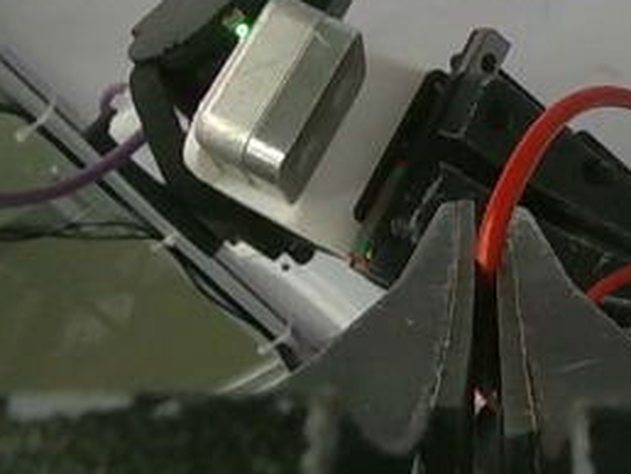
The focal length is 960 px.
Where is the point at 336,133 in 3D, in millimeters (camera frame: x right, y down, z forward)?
(6, -28, 259)

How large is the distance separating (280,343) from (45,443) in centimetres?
89.6

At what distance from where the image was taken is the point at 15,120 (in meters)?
0.83

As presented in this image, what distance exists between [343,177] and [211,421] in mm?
239

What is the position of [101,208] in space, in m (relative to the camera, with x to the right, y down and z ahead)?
(-0.184, -0.028, 0.892)

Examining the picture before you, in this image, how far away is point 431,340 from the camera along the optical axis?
9.0cm

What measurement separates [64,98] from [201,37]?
574 millimetres

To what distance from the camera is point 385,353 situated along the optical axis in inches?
3.45

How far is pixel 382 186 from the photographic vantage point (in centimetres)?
27.2

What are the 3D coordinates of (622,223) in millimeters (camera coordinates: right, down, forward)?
(84, -3, 256)

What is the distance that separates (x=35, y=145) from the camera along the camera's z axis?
2.778ft

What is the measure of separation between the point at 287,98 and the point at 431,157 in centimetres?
4.9

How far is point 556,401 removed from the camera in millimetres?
73

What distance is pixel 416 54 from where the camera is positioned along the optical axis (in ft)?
2.69

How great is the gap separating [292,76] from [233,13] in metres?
0.08

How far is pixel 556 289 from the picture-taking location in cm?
10.3

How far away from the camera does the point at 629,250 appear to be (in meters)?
0.26
